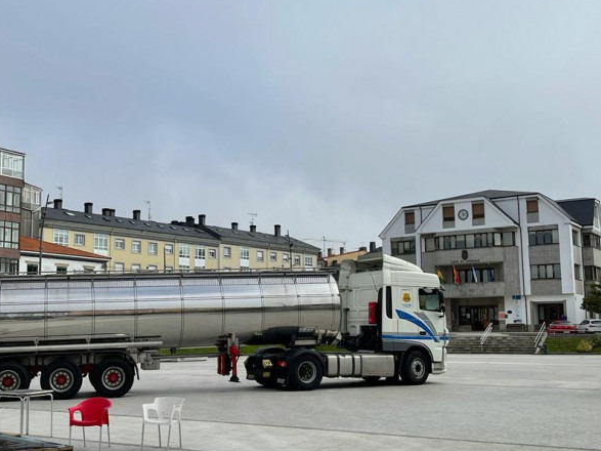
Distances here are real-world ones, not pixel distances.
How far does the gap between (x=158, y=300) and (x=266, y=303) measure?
3148 millimetres

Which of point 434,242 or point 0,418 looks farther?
point 434,242

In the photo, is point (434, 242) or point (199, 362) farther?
point (434, 242)

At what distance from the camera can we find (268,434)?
13.1 m

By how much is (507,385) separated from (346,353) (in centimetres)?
516

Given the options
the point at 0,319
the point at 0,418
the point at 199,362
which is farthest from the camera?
the point at 199,362

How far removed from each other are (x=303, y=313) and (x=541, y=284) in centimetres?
5412

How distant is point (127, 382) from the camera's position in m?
20.1

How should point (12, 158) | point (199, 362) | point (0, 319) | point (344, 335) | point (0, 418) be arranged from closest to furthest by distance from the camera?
point (0, 418) < point (0, 319) < point (344, 335) < point (199, 362) < point (12, 158)

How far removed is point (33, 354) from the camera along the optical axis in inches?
760

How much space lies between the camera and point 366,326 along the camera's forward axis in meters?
23.2

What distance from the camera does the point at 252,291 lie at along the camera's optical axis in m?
21.7

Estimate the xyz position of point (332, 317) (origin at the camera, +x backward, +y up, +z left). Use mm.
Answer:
(-22235, -2730, -944)

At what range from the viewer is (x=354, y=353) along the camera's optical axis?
74.5 feet

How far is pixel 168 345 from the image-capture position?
20.8 m

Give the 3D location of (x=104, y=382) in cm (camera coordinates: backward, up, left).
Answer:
(-1980, -420, 522)

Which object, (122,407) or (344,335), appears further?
(344,335)

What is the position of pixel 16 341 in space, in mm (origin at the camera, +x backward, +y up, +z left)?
(-19224, -3021, 7369)

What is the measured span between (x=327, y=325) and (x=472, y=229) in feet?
178

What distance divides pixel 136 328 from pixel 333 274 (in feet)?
21.1

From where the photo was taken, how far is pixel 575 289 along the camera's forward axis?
69.9 m

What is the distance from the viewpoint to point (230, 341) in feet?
70.3

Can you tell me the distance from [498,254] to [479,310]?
5.89m
